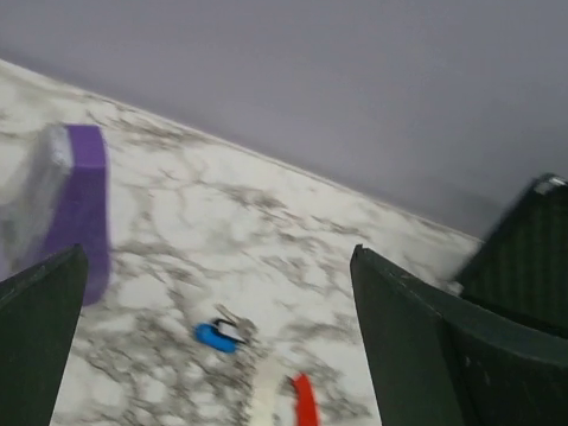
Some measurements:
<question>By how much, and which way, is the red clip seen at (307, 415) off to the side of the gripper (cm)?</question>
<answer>Right 8 cm</answer>
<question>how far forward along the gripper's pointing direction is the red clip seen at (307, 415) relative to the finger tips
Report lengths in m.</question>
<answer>Around 0.06 m</answer>
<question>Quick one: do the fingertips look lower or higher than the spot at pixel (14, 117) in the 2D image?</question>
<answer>Lower</answer>
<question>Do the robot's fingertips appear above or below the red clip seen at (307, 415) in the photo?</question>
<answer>Above</answer>
